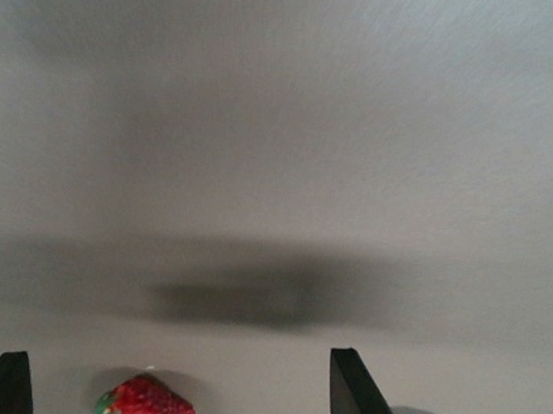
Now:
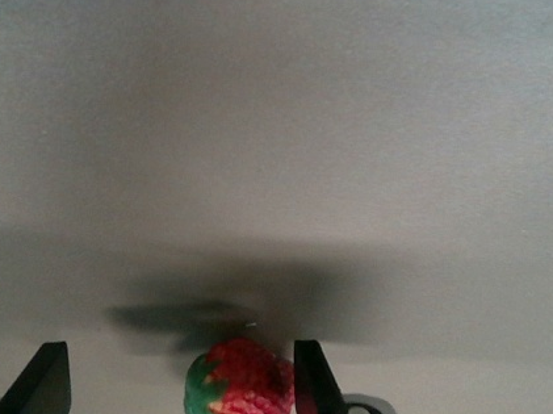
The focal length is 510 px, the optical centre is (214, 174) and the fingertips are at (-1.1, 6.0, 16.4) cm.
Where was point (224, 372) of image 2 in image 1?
[120, 406]
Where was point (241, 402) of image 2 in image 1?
out of view
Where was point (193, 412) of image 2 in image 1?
out of view
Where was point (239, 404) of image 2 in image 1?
out of view
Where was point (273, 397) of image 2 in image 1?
out of view
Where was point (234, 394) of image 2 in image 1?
out of view
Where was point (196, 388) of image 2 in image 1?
out of view
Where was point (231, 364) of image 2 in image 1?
[126, 400]
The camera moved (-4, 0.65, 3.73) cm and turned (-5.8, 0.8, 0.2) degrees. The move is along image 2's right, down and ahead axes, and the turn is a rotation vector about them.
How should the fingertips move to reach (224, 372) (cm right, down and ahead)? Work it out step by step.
In image 1: (120, 406)
Lens distortion: small
With the camera's turn undone = (120, 406) rotated by (5.8, -0.8, -0.2) degrees = (117, 347)
Disparity in x = 117 - 224 = -107 px
Pixels from centre = 117 - 214 = -97 px
Depth = (focal length * move right - pixels from centre * move ahead) / disparity = (510 * (-4) - (-97) * 3.73) / (-107) = (-2040 - (-361.81)) / (-107) = -1678.19 / (-107) = 15.7 cm
Right of the camera = (x - centre x) * depth / focal length = (224 - 214) * 15.7 / 510 = 0.3 cm
Down from the camera = (y - centre y) * depth / focal length = (372 - 174) * 15.7 / 510 = 6.1 cm
From the fingertips = (right, down, depth) - fingertips = (0.3, 6.1, 15.7) - (-1.1, 6.0, 16.4) = (1.4, 0.1, -0.7) cm
Between the fingers? yes
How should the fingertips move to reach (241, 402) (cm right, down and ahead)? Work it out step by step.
In image 1: out of view, so can't triangulate
Depth ~ 14.9 cm
Right of the camera = (x - centre x) * depth / focal length = (241 - 214) * 14.9 / 510 = 0.8 cm
Down from the camera = (y - centre y) * depth / focal length = (402 - 174) * 14.9 / 510 = 6.7 cm
From the fingertips = (right, down, depth) - fingertips = (0.8, 6.7, 14.9) - (-1.1, 6.0, 16.4) = (1.9, 0.7, -1.5) cm
Between the fingers? yes
